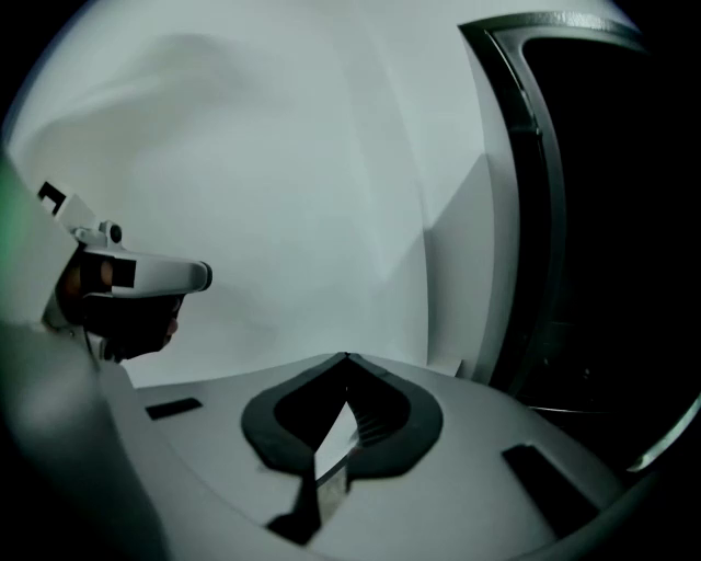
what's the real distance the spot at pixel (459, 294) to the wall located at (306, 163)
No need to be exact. Straight line: 54 centimeters.
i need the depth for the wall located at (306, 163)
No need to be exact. 32 centimeters.
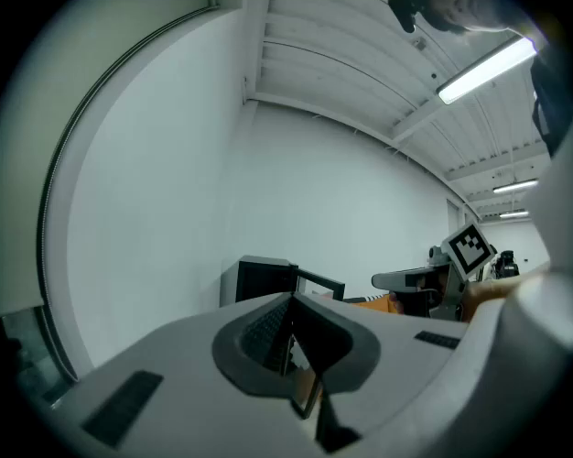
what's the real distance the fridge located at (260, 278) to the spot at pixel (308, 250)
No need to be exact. Straight line: 55 centimeters.
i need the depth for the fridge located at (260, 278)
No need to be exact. 93 centimeters.
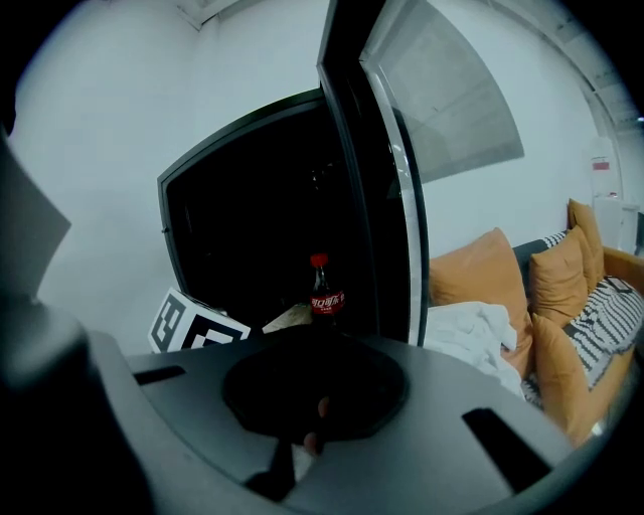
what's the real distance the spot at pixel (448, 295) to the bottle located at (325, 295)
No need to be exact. Straight line: 34 centimeters.
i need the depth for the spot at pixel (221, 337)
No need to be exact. 11 centimeters.
